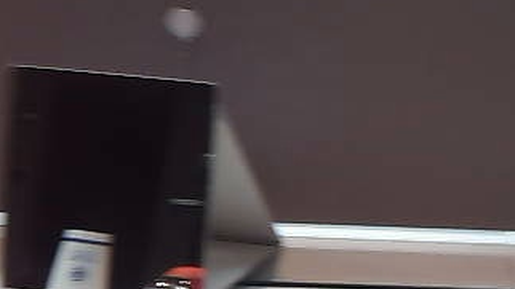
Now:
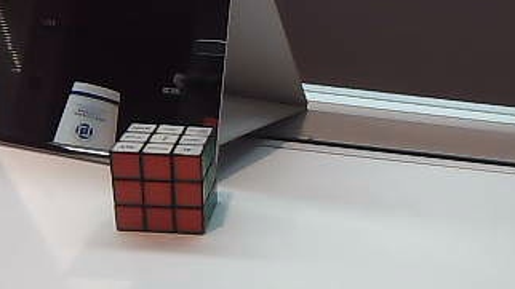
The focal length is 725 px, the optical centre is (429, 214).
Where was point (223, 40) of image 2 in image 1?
[202, 216]
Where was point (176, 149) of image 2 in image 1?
out of view
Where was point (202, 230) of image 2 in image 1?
out of view
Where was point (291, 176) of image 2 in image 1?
out of view
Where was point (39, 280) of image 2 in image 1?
out of view
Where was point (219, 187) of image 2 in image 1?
out of view
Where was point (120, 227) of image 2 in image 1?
out of view
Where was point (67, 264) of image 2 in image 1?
out of view
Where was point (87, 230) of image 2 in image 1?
out of view
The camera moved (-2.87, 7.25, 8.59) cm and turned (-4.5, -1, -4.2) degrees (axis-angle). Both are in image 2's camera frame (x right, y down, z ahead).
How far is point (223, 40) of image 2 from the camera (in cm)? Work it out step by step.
Same point in image 1: (202, 216)
Lens distortion: small
Without the rotation = (202, 216) rotated by (4.5, 1, 4.2) degrees = (218, 143)
Shift in y = 143 - 40 = 103 px
Pixels from centre = 143 - 214 = -71 px
Depth = (focal length × move down - pixels from centre × move ahead) / shift = (725 × 7.25 - (-71) × 8.59) / 103 = (5256.25 - (-609.89)) / 103 = 5866.14 / 103 = 57.0 cm
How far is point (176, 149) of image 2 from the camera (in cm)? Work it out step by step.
Same point in image 1: out of view, so can't triangulate
Depth ≈ 48.5 cm
